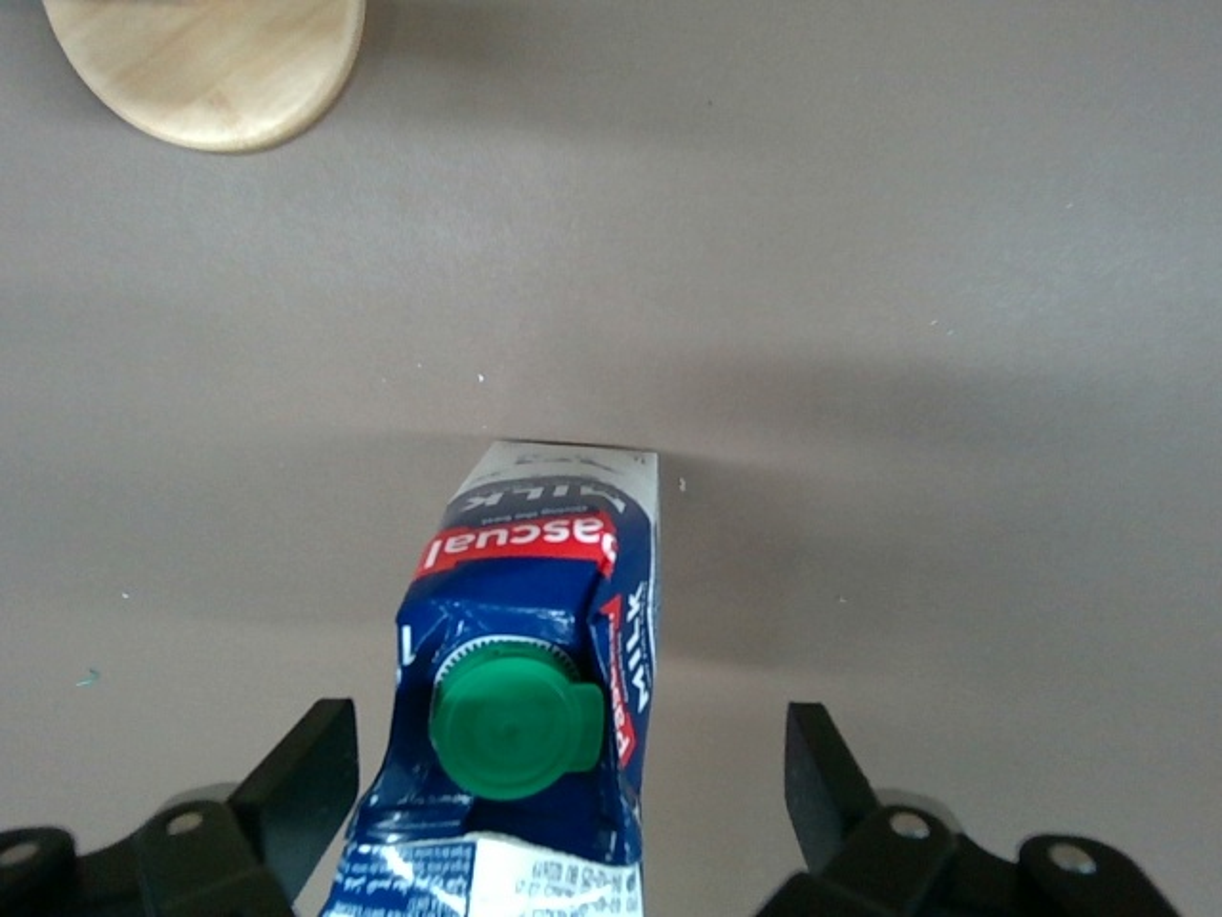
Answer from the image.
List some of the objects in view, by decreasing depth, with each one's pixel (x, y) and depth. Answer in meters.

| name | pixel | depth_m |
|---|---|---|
| round wooden board | [205, 75] | 0.294 |
| blue milk carton | [508, 782] | 0.152 |

